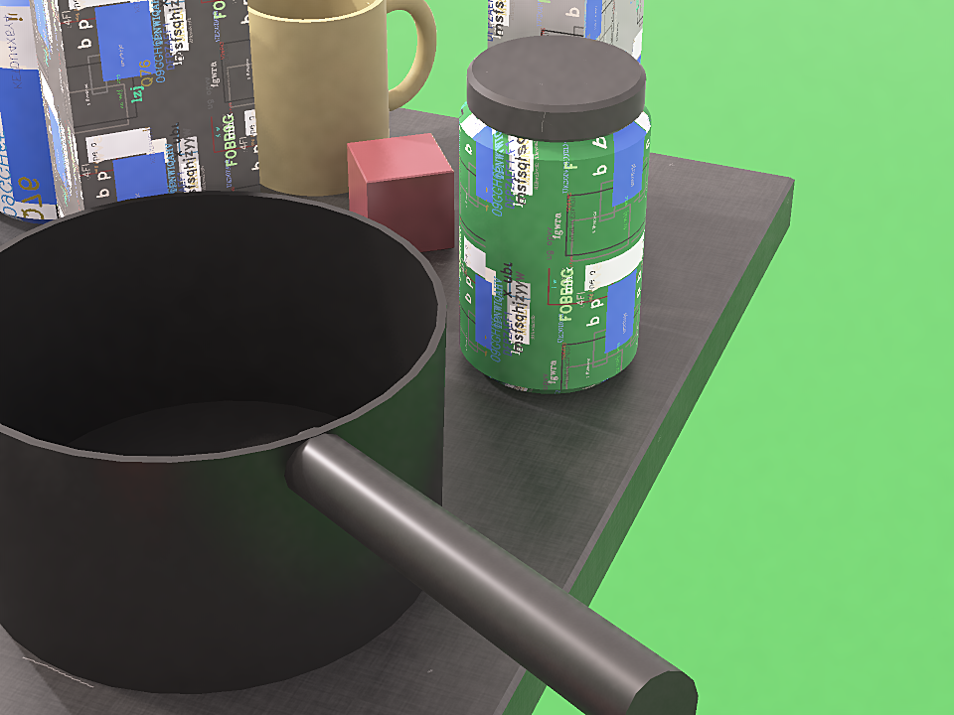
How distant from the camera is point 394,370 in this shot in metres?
0.678

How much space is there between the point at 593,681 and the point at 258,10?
53.2 cm

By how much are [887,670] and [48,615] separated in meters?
1.309

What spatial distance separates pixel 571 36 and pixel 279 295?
0.505ft

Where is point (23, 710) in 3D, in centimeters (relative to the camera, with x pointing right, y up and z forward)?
(-14.5, -11.3, 58.4)

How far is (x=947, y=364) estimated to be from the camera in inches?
87.07

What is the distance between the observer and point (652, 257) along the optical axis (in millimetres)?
828

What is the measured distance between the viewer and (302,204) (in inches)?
26.42

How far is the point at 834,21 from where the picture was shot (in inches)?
121.98

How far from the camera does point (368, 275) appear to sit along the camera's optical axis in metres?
0.669

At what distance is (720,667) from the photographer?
1.764 metres

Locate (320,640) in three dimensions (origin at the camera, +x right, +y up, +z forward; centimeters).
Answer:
(-5.1, -9.2, 59.4)

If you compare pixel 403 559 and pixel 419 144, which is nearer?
pixel 403 559

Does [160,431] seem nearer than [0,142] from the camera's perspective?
Yes

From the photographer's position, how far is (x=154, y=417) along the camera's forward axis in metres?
0.714

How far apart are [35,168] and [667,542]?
1200 millimetres

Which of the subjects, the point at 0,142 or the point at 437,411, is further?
the point at 0,142
